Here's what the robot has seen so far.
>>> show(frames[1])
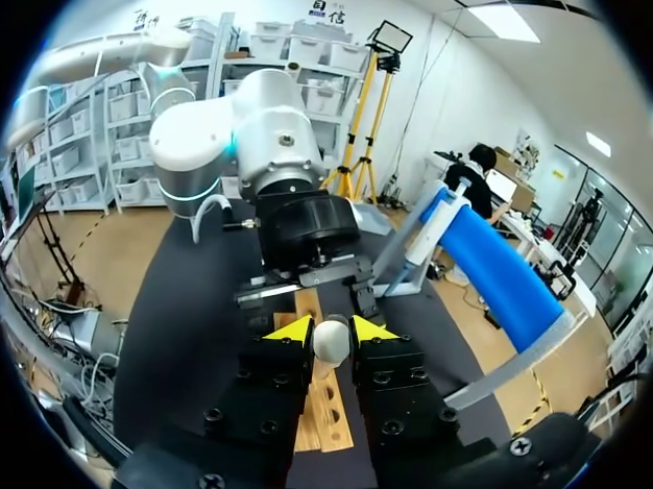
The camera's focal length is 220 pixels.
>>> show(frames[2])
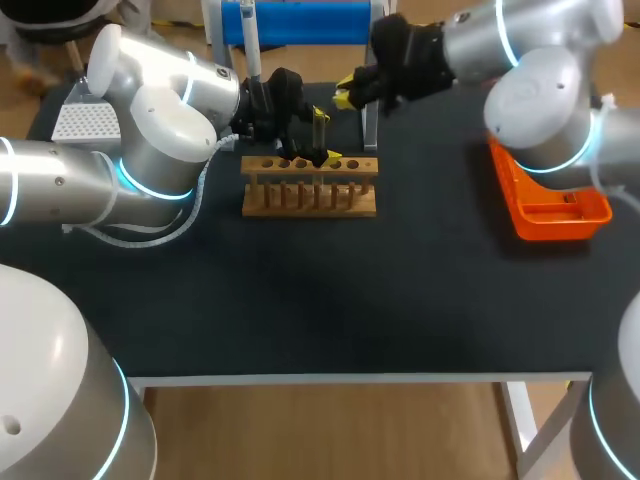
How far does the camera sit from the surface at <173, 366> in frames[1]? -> around 25.2 cm
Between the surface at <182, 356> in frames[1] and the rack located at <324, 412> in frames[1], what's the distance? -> around 24.8 cm
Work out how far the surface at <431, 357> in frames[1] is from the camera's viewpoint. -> around 35.2 cm
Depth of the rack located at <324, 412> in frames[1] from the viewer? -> around 19.6 cm
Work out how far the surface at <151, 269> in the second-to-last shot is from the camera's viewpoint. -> around 38.3 cm
